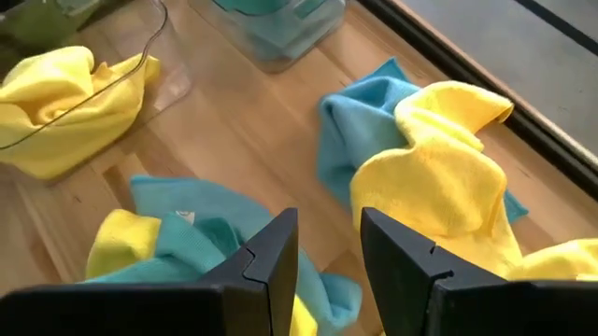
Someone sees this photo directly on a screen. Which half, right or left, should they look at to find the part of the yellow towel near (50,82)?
left
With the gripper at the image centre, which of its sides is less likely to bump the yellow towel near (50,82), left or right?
right
